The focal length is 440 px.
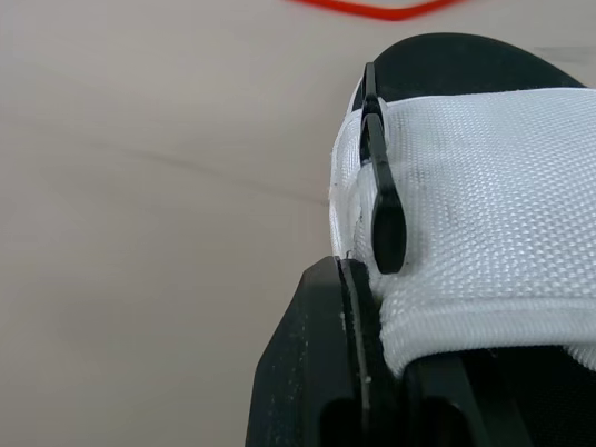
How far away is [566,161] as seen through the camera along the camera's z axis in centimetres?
8.5

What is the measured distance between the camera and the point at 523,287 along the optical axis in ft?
0.20

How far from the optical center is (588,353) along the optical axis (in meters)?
0.06

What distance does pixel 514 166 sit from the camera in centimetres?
8.4

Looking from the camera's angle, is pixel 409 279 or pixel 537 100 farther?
pixel 537 100

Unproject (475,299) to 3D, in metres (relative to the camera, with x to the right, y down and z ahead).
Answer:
(0.025, 0.011, 0.060)

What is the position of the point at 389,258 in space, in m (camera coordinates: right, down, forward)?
(0.014, 0.005, 0.067)

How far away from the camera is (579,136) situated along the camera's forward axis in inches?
3.64

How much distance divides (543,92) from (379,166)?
0.07 m

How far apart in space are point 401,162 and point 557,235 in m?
0.03

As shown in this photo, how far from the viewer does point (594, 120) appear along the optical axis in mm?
98

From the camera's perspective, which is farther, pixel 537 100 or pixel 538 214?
pixel 537 100

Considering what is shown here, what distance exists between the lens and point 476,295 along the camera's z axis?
0.06m

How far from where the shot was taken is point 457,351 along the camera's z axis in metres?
0.06

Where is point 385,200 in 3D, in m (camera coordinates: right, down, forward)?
(0.014, -0.004, 0.068)

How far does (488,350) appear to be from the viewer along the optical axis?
5.9cm

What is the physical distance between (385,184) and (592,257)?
1.33 inches

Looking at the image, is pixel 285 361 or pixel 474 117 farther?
pixel 474 117

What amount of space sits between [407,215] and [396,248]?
0.41 inches

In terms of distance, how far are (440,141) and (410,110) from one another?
18 mm
